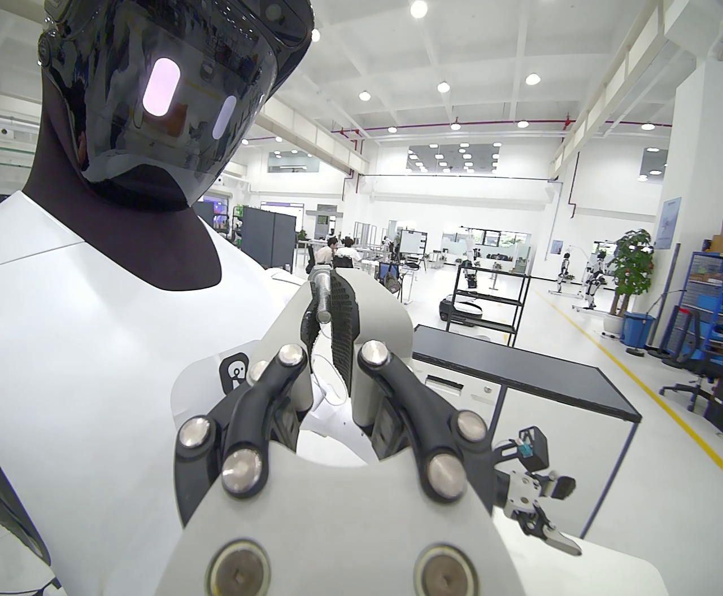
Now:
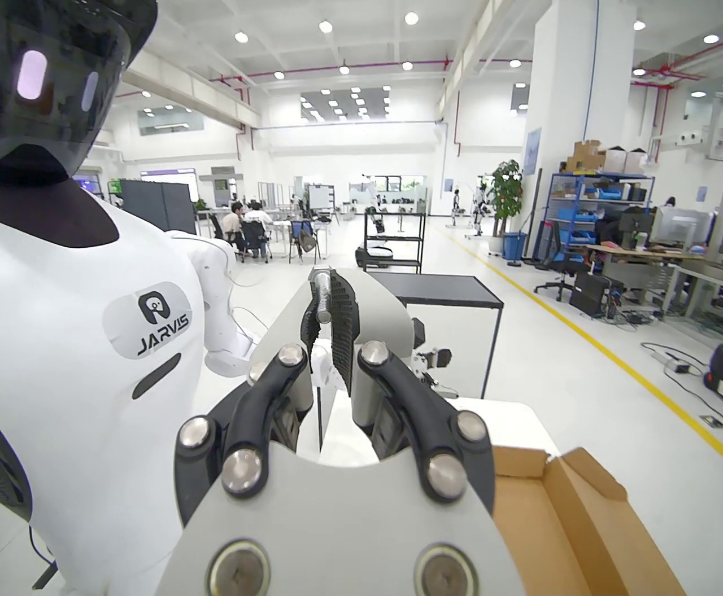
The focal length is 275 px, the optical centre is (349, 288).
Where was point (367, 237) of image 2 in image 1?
[457, 291]
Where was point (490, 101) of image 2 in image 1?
[614, 164]
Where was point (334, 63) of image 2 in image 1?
[446, 120]
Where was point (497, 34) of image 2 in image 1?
[630, 96]
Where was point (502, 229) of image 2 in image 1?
[623, 307]
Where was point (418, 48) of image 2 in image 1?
[536, 107]
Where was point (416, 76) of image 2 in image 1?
[531, 134]
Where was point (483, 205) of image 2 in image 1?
[600, 275]
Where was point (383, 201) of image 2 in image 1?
[477, 254]
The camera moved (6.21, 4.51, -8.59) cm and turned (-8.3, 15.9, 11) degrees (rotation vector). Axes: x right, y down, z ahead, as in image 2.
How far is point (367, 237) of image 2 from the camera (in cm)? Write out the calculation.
In image 1: (457, 291)
Lens distortion: small
Corrected for the turn = (457, 291) rotated by (8.3, -15.9, -11) degrees = (372, 239)
Disparity in x = 372 - 367 = 5 px, too small to triangulate
Depth by eye ≈ 390.0 cm
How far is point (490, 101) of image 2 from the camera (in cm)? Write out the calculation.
In image 1: (614, 164)
Lens distortion: too large to triangulate
Depth by eye ≈ 603.8 cm
